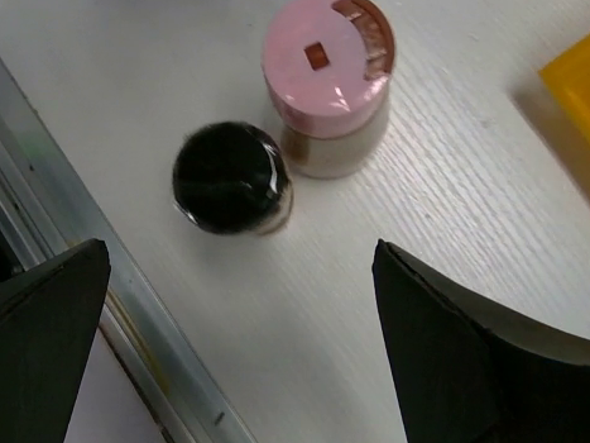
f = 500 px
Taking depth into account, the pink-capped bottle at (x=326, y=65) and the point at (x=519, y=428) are 5.1 inches apart.
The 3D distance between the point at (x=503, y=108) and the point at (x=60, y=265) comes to 9.4 inches.
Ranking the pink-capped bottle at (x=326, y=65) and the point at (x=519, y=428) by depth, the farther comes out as the pink-capped bottle at (x=326, y=65).
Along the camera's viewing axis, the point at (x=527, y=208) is 10.5 inches out.
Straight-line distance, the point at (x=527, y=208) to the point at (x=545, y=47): 3.4 inches.
